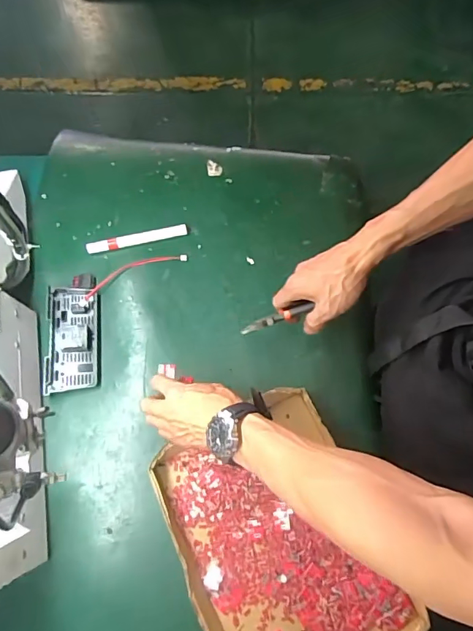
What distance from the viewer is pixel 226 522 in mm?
589

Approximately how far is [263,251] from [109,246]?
0.229 meters

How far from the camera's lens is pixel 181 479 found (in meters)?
0.604

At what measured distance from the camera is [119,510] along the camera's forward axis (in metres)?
0.597

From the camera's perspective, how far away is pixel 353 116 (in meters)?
1.717

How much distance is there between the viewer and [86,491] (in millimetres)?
601

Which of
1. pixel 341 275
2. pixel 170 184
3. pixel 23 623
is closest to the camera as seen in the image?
pixel 341 275

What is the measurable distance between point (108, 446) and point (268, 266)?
0.336 metres

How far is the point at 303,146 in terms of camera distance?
1.711m

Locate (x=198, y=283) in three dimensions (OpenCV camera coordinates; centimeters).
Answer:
(-5.7, -4.7, 68.2)

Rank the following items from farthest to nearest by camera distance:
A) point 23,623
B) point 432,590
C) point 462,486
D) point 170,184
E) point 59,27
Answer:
point 59,27
point 170,184
point 23,623
point 462,486
point 432,590

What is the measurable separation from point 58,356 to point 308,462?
39.4 cm

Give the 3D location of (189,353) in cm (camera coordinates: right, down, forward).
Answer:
(-6.7, 5.3, 65.2)

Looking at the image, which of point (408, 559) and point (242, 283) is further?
point (242, 283)

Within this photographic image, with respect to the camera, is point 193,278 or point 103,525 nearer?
point 103,525

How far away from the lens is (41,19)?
5.660ft

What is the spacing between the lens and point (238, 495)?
0.592 meters

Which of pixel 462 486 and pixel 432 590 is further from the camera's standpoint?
pixel 462 486

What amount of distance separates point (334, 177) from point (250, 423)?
425mm

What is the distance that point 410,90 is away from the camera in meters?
1.663

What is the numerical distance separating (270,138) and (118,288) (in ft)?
4.069

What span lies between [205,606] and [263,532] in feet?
0.351

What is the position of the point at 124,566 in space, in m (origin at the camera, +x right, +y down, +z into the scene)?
(-0.141, 0.315, 0.580)
